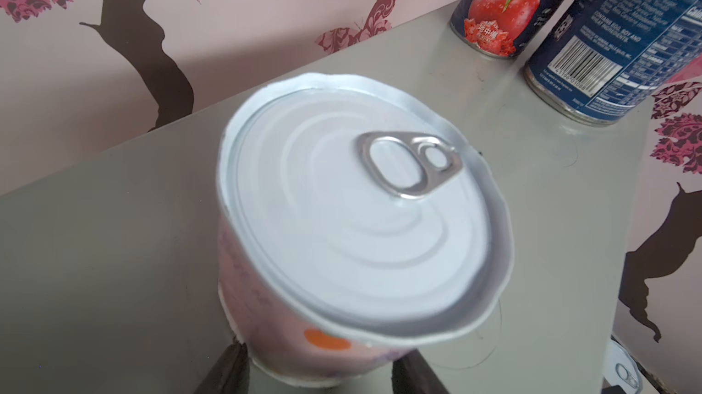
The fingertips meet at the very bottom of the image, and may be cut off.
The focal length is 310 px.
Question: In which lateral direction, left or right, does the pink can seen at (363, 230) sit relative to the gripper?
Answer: Right

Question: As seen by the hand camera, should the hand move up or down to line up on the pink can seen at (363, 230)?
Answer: Up

